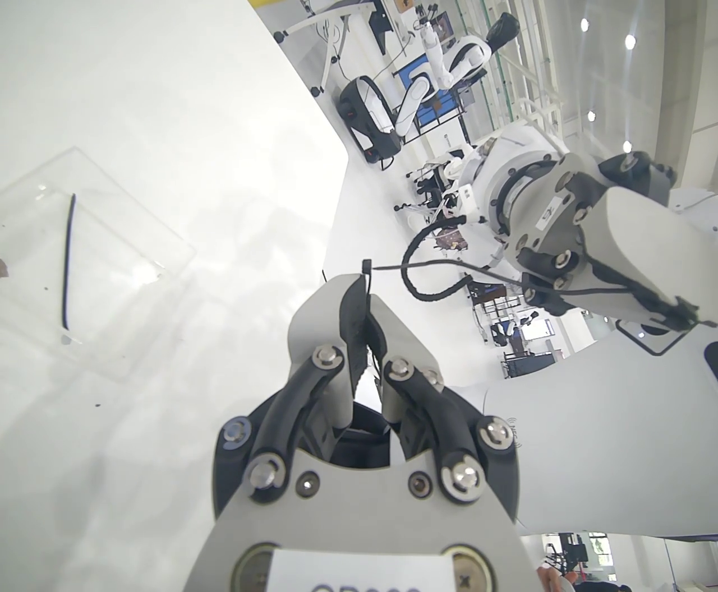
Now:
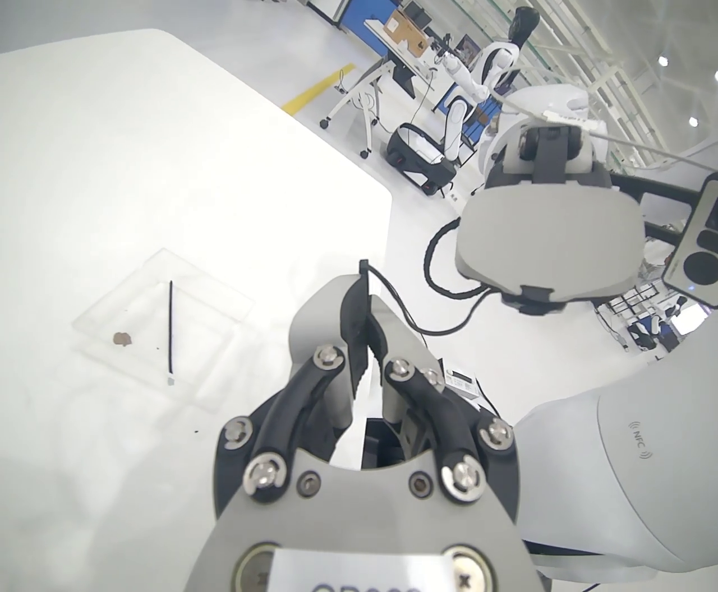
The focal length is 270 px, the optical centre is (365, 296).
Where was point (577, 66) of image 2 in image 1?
[526, 90]
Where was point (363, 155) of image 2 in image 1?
[314, 92]
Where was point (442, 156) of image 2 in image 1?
[392, 127]
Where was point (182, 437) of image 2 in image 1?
[80, 412]
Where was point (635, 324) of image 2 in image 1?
[496, 324]
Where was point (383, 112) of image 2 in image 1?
[346, 54]
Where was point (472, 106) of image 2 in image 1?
[434, 90]
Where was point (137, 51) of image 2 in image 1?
out of view
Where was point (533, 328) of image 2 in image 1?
[424, 312]
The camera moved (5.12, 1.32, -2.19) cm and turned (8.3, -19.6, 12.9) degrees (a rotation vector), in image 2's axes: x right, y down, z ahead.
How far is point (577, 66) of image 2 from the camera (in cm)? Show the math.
Same point in image 1: (526, 90)
Lens distortion: too large to triangulate
Depth by eye ≈ 430.0 cm
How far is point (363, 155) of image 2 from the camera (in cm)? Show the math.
Same point in image 1: (314, 92)
Lens distortion: small
Without the rotation = (314, 92) rotated by (-8.3, 19.6, -12.9) degrees = (372, 157)
Shift in x = 372 - 363 = 9 px, too small to triangulate
Depth by eye ≈ 234.4 cm
